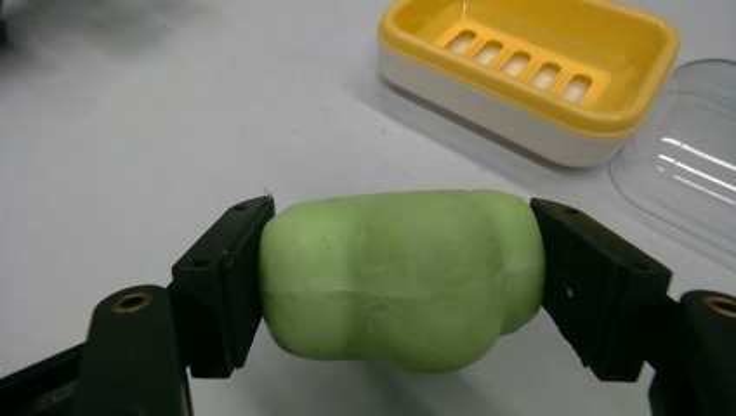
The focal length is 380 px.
**If the soap dish @ (545, 68) were picked up and set down at the green soap bar @ (401, 273), which way would it have moved across the image: left or right?
A: right
B: left**
B

**Select farther or closer: relative to the camera, which way must the green soap bar @ (401, 273) move to reach the soap dish @ (545, 68)?
A: closer
B: farther**
B

**Up or down in the image: which way must the soap dish @ (545, 68) move to reach the green soap bar @ (401, 273)?
A: down
B: up**
A

**Is the green soap bar @ (401, 273) narrow enough for the fingers, given they open to 5.6 cm?
A: Yes
B: No**
A

